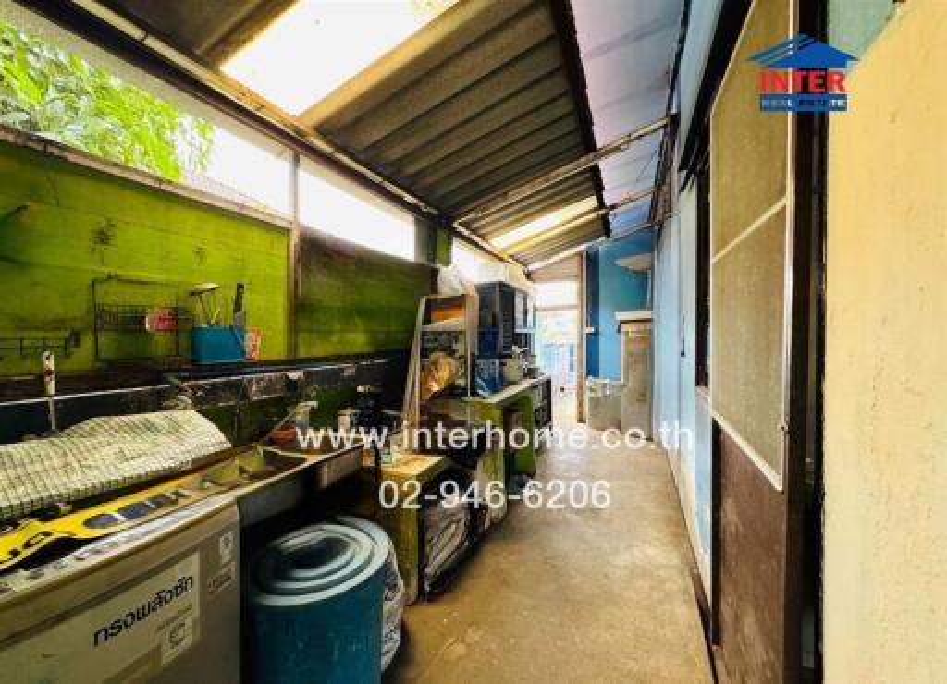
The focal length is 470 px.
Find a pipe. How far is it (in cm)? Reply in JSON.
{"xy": [559, 172], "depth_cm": 393.6}
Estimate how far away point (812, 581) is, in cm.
137.3
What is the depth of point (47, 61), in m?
1.919
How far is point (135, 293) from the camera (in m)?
2.052
